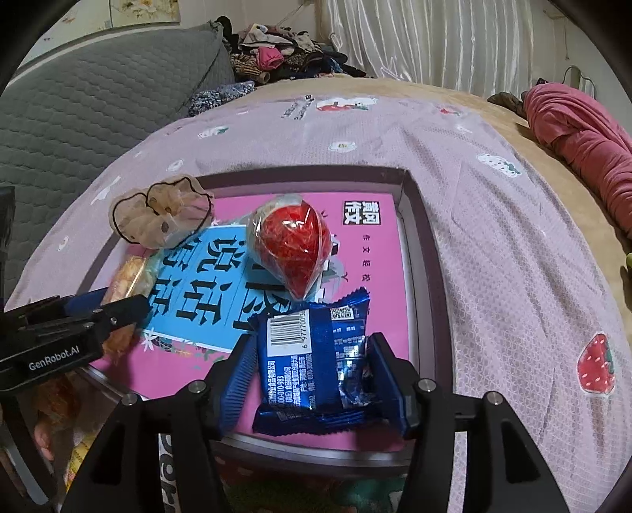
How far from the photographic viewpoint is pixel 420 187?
0.709 ft

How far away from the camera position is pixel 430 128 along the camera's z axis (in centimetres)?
32.4

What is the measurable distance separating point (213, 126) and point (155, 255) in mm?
423

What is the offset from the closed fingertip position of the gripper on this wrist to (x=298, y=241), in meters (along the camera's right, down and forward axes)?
(-0.010, -0.055, 0.004)

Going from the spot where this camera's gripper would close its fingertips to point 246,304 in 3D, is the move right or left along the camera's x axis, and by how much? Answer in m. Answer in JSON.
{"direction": "left", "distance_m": 0.047}

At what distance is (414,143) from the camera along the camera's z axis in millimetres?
273

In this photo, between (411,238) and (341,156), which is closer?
(411,238)

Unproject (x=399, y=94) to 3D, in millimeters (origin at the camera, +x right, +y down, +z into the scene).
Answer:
(283, -602, 603)

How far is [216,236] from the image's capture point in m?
0.208

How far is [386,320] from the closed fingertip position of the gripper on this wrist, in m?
0.046

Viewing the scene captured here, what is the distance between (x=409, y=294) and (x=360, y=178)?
0.123 metres

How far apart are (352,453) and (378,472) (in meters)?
0.021

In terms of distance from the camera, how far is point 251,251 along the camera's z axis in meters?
0.153

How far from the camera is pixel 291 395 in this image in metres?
0.097

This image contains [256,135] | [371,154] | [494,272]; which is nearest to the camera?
[494,272]

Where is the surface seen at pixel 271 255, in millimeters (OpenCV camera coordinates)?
(-24, -11, 136)

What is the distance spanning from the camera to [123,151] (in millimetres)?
546

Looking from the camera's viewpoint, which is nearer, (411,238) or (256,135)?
(411,238)

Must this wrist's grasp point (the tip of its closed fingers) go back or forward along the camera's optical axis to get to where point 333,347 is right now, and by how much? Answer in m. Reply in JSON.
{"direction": "back", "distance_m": 0.023}

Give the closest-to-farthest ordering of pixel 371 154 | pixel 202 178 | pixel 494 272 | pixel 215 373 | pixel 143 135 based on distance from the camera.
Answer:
pixel 215 373 < pixel 494 272 < pixel 202 178 < pixel 371 154 < pixel 143 135

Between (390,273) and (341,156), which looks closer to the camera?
(390,273)

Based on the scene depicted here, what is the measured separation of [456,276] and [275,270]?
125 millimetres

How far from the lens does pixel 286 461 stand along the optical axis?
0.081 metres

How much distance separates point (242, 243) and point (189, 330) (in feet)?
0.277

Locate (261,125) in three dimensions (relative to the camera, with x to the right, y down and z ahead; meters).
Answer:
(-0.099, -0.285, 0.388)

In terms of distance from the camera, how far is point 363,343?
10.7cm

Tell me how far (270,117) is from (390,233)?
409 mm
